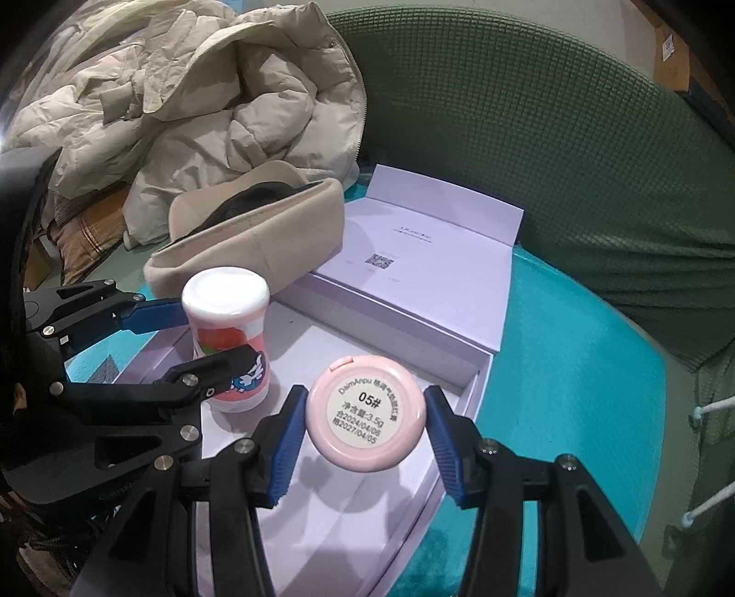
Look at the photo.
Give the depth of the round pink compact at (364, 413) relative to the camera. Measure in cm. -> 10.3
Based on this photo, what's the distance between the spot at (414, 239) and the round pink compact at (364, 413) (cm)? -> 21.4
Which has the larger depth value, the box tray at (367, 514) or the spot at (171, 112)? -> spot at (171, 112)
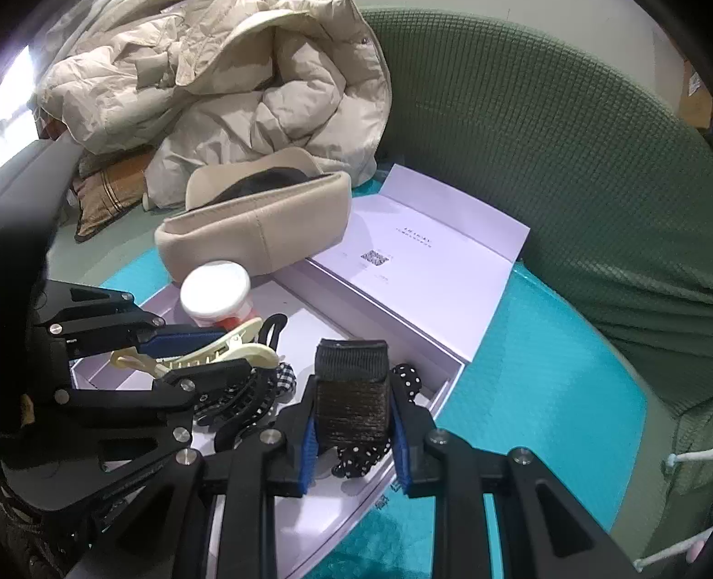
Give the depth of the spot at (116, 265) relative to the camera. Measure in cm. -> 29.3
Based on this photo, what's the distance between the green textured-fabric sofa at (561, 145) and the spot at (566, 256) (cm)? -> 14.6
Which has the larger depth value, the spot at (236, 366) or the green textured-fabric sofa at (561, 145)? -> green textured-fabric sofa at (561, 145)
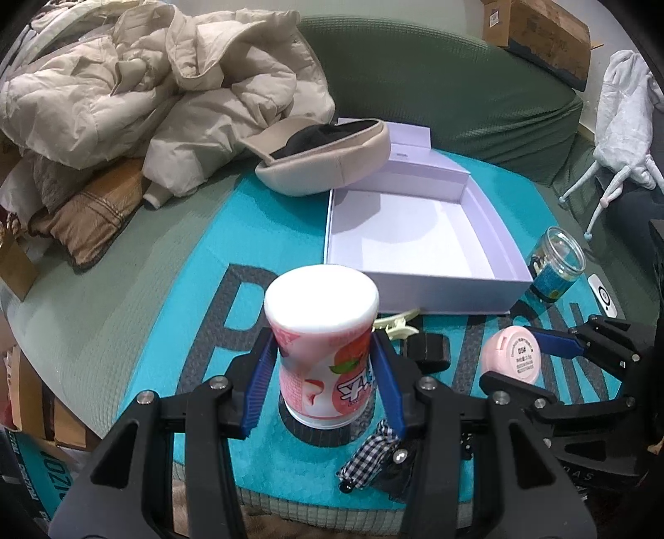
Give the depth of the teal mat at (174, 290) relative to the camera. Measure in cm. -> 26.2
Based on this photo, what's the distance between the open lavender box at (419, 290) and the compact at (515, 360) (cm)? -> 10.9
Which has the larger depth value, the beige cap at (328, 166) or the compact at (515, 360)? -> beige cap
